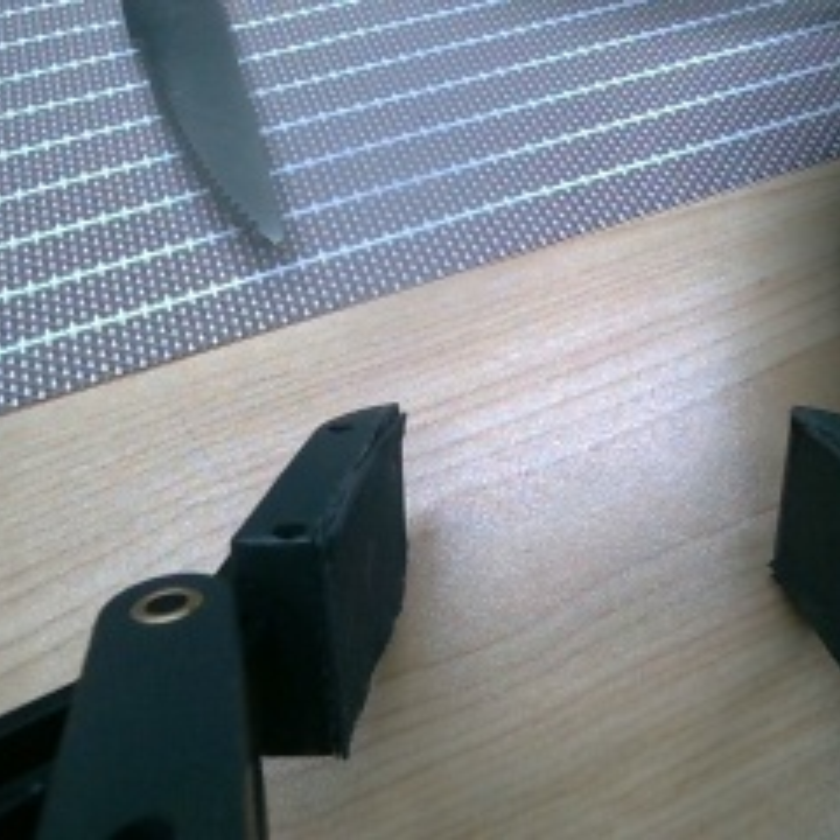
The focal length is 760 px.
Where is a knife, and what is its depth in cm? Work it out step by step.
Position in the image: (169, 36)
Opposite edges: (176, 130), (249, 107)
Span in pixels = √((249 - 176)² + (130 - 107)²) = 77 px
Actual span ≈ 1.5 cm
Depth = focal length · actual span / span in pixels = 760 · 1.5 / 77 = 14.8 cm
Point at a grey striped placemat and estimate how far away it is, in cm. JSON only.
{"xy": [488, 127], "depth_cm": 15.5}
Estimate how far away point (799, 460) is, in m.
0.089
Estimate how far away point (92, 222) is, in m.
0.140
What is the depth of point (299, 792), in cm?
9.3
